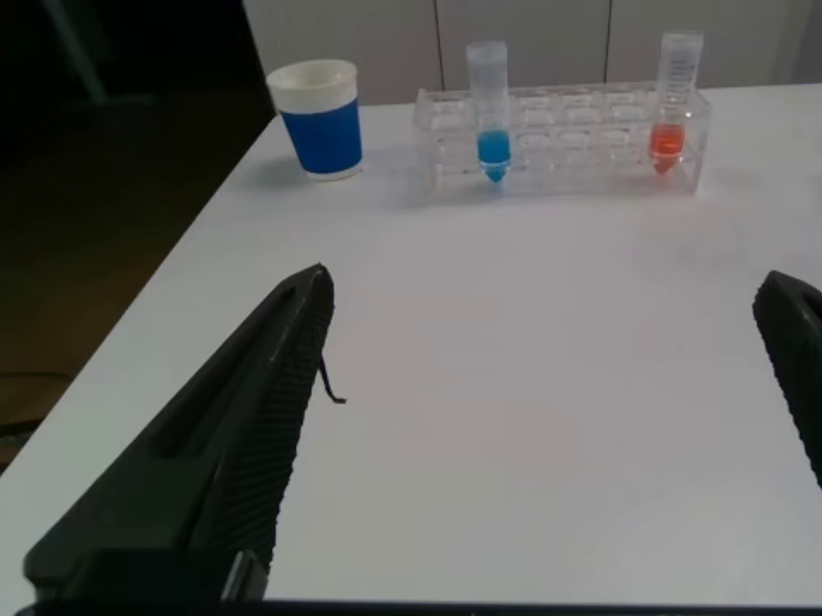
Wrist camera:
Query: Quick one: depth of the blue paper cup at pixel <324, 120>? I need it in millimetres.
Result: 481 millimetres.
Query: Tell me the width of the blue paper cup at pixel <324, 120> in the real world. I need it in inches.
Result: 2.5 inches.
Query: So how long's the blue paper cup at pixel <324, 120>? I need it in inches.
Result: 4.2 inches.
